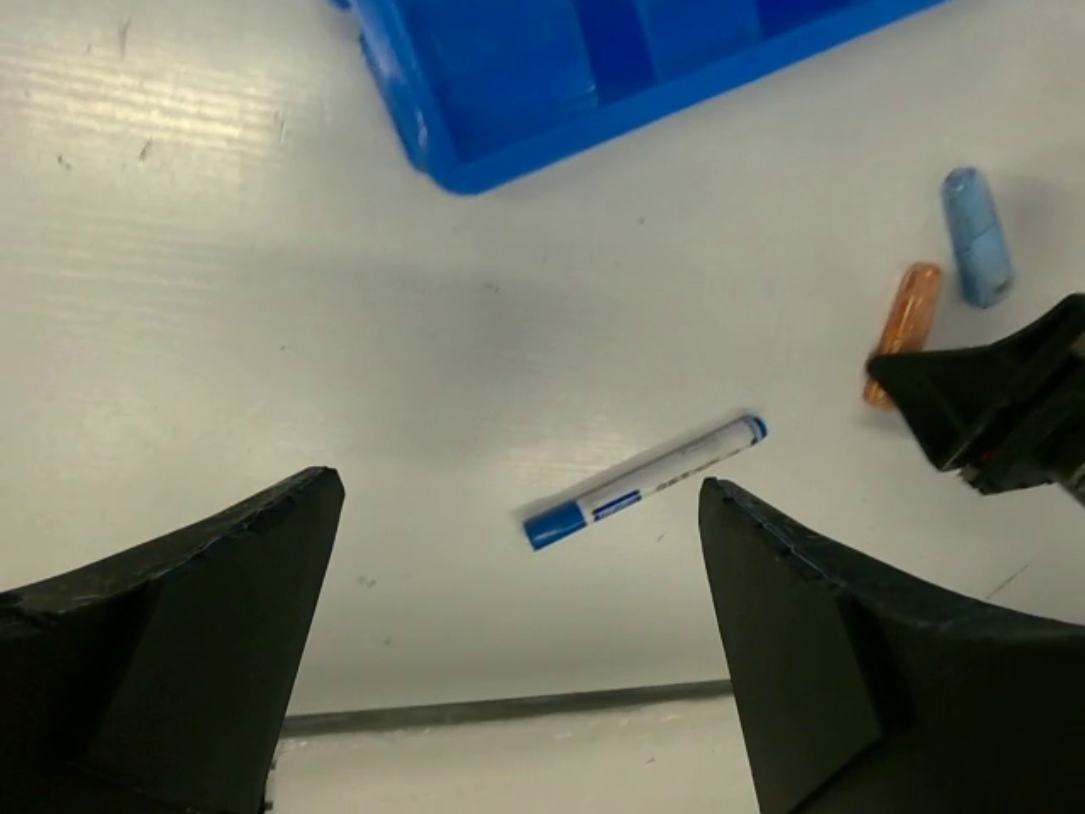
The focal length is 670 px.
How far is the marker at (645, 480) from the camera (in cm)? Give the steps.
Real size ≈ 14.1 cm
Opposite edges: (529, 537), (763, 424)
Apparent size = √((763 - 529)² + (537 - 424)²) = 260 px
Distance from the camera = focal length · real size / apparent size = 670 · 14.1 / 260 = 36.3 cm
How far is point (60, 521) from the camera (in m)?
0.281
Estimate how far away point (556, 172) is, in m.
0.294
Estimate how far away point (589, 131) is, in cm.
21.0
